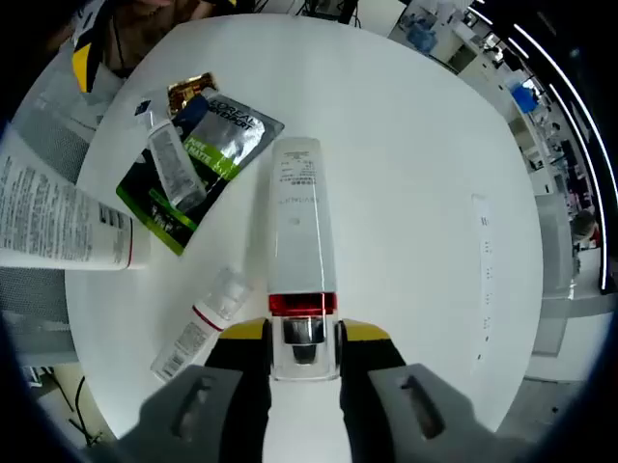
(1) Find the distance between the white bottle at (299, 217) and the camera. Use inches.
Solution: 4.7 in
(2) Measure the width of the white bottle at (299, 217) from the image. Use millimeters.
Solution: 36 mm
